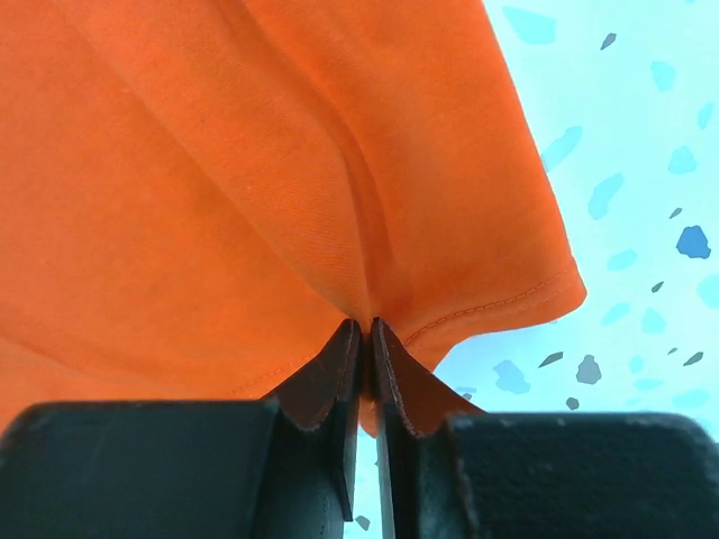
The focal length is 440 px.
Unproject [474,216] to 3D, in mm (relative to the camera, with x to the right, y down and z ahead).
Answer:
(38, -22, 158)

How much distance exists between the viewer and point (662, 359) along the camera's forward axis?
20.8 centimetres

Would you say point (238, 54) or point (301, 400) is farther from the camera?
point (238, 54)

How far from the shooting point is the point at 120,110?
136 millimetres

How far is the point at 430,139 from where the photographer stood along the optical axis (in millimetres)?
144

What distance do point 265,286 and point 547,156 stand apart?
0.373ft

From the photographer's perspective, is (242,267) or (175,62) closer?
(175,62)

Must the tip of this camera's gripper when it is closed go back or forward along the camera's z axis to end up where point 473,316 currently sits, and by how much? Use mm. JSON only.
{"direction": "forward", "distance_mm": 28}

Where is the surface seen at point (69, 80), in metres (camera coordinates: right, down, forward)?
(-0.089, -0.058, 0.130)

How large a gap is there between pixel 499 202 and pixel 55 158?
0.488 feet

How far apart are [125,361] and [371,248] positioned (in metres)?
0.118

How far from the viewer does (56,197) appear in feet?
0.488

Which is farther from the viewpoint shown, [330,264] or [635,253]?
[635,253]

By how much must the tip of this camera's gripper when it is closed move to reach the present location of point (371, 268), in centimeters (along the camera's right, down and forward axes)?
(0.2, -2.1, 1.8)

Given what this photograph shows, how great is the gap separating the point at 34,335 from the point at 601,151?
22.7cm

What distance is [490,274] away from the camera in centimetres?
16.9

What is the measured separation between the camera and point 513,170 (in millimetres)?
148

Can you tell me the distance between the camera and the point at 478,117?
0.139 metres

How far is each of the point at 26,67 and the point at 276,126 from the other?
0.073m

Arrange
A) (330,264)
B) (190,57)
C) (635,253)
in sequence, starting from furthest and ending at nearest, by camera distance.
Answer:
1. (635,253)
2. (330,264)
3. (190,57)

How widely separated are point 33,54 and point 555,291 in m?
0.188

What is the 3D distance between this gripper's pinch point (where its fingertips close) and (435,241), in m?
0.043

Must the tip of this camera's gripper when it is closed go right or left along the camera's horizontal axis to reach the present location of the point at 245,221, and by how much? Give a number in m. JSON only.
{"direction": "left", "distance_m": 0.043}

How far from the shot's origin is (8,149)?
0.139m

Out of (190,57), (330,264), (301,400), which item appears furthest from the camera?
(330,264)

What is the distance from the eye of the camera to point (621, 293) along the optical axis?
0.185 meters

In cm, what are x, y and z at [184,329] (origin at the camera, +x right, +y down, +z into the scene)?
(-7.6, 2.2, 18.2)
